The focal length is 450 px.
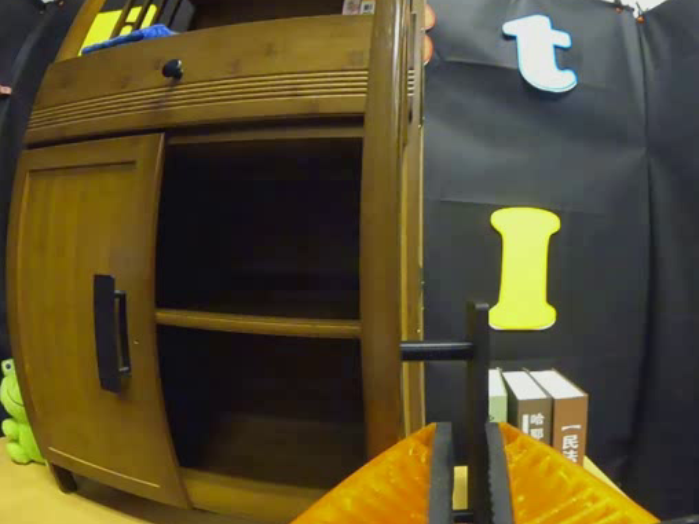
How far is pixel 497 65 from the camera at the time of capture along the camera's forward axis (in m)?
0.945

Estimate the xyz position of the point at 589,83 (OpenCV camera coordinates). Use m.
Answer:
(0.596, -0.520, 0.914)

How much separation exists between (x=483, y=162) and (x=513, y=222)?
0.169 m

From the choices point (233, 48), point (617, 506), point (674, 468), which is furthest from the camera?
point (674, 468)

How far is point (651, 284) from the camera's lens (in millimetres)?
879

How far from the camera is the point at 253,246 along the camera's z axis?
81.9 cm

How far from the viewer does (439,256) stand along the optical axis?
955mm

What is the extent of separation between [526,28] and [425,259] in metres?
0.746

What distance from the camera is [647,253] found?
0.884m

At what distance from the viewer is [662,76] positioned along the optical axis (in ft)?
2.724

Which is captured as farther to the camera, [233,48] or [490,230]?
[490,230]

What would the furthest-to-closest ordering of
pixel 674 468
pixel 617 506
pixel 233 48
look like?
pixel 674 468 > pixel 233 48 > pixel 617 506

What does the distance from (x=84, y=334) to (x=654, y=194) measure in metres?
1.180

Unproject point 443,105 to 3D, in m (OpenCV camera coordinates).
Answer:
(0.210, -0.417, 0.954)

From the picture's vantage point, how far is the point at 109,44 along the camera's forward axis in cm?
54.9

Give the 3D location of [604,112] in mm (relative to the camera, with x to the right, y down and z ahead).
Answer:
(626, -426, 906)

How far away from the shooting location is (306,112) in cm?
43.2

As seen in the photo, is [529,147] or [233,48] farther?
[529,147]

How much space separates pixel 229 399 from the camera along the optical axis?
0.858m

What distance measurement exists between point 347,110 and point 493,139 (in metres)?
0.629

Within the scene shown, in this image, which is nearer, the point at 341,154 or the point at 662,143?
the point at 341,154

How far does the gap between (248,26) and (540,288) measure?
0.830m

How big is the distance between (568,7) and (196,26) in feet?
3.406
